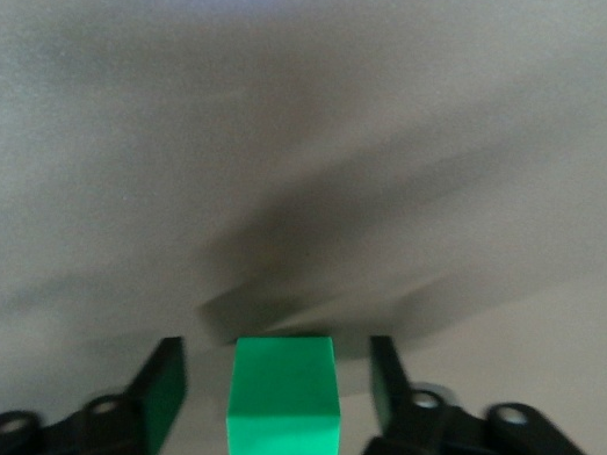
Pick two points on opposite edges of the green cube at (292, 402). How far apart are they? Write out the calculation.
Physical size ≈ 3.6 cm
Edge pixels: (229, 402), (339, 402)
Apparent size = 339 - 229 = 110 px
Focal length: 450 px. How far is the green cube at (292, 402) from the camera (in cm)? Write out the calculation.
Depth = focal length * physical size / apparent size = 450 * 3.6 / 110 = 14.7 cm
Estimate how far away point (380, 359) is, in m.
0.137
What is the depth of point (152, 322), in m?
0.166
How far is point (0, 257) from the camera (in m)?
0.151
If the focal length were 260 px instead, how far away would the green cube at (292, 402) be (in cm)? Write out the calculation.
Depth = focal length * physical size / apparent size = 260 * 3.6 / 110 = 8.5 cm
